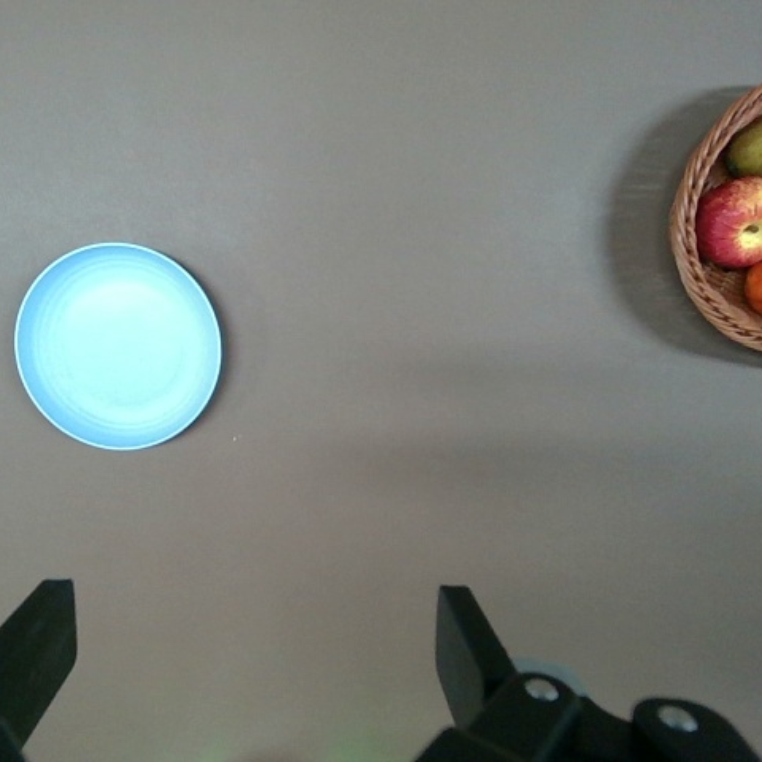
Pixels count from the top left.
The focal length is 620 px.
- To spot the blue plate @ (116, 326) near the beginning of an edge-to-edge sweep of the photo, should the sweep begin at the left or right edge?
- Left.
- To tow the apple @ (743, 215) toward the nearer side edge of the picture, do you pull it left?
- No.
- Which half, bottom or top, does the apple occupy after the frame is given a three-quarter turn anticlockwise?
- Bottom.
